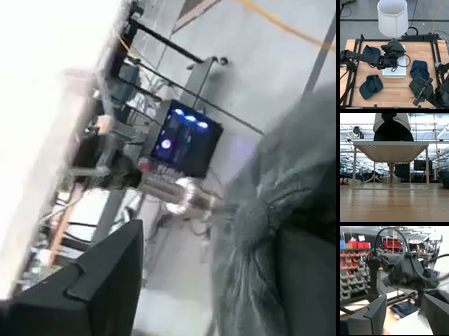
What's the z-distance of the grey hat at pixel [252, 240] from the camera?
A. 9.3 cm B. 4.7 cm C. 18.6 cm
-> A.
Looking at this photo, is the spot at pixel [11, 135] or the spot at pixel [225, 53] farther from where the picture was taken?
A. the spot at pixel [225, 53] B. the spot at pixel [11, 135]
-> A.
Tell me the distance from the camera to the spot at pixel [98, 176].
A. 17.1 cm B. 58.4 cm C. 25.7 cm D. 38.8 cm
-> C.
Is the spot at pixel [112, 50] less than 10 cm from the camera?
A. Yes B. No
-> B.
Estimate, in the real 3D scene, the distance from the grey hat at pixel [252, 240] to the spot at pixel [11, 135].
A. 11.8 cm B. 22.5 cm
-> A.
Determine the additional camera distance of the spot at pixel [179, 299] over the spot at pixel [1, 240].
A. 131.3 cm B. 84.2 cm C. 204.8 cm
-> C.
